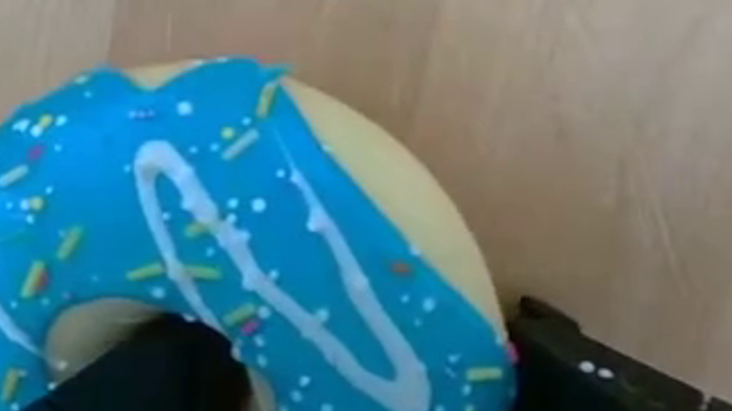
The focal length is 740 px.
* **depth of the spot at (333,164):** 77 mm
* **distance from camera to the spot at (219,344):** 90 mm
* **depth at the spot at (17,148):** 81 mm
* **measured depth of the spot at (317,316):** 79 mm
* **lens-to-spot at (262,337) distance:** 80 mm
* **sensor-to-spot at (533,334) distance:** 92 mm
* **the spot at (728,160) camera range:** 90 mm
